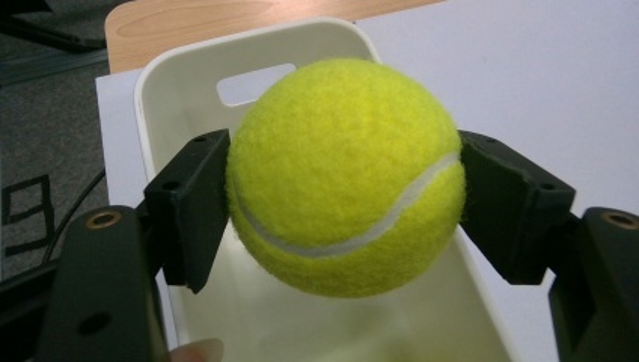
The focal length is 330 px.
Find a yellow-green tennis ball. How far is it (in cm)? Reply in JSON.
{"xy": [344, 171], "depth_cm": 6.1}
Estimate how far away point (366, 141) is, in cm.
6.1
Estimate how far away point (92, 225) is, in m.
0.07
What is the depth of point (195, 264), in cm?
7.8
